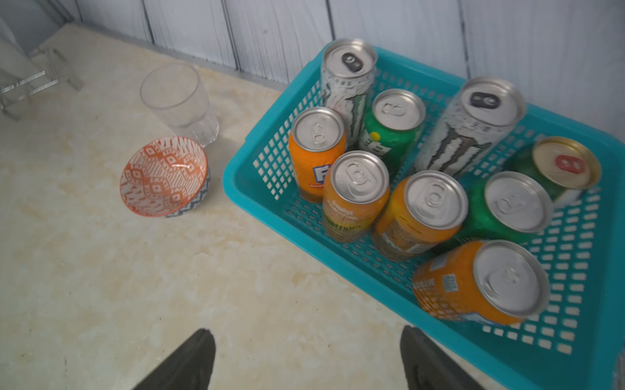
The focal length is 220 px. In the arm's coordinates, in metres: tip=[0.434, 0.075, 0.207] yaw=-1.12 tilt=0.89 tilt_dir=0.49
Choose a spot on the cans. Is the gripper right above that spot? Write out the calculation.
Cans: at (358, 189)
Going straight down, the gripper lands at: (315, 318)
Gap right in the picture ~ 0.043 m
Gap up in the picture ~ 0.107 m
Picture right, in the arm's axes = (cos(yaw), sin(yaw)) = (cos(-1.12), sin(-1.12)) = (0.436, -0.900)
Picture up, in the arm's axes = (-sin(yaw), cos(yaw)) = (0.900, 0.436)
Move = gap right * picture right + gap up * picture up = 0.043 * (0.436, -0.900) + 0.107 * (0.900, 0.436) = (0.115, 0.008) m
Goal = tip + move = (0.434, 0.075) + (0.115, 0.008) = (0.549, 0.083) m
Distance to move = sqrt(0.115**2 + 0.008**2) = 0.115 m
Lined up (within 0.02 m)? 0.115 >= 0.02, so no
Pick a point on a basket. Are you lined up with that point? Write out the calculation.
Basket: at (237, 184)
Going straight down, the gripper lands at: (315, 318)
Gap right in the picture ~ -0.082 m
Gap up in the picture ~ 0.122 m
Picture right, in the arm's axes = (cos(yaw), sin(yaw)) = (cos(-1.12), sin(-1.12)) = (0.436, -0.900)
Picture up, in the arm's axes = (-sin(yaw), cos(yaw)) = (0.900, 0.436)
Move = gap right * picture right + gap up * picture up = -0.082 * (0.436, -0.900) + 0.122 * (0.900, 0.436) = (0.074, 0.127) m
Goal = tip + move = (0.434, 0.075) + (0.074, 0.127) = (0.508, 0.202) m
Distance to move = sqrt(0.074**2 + 0.127**2) = 0.147 m
Lined up (within 0.02 m)? 0.147 >= 0.02, so no
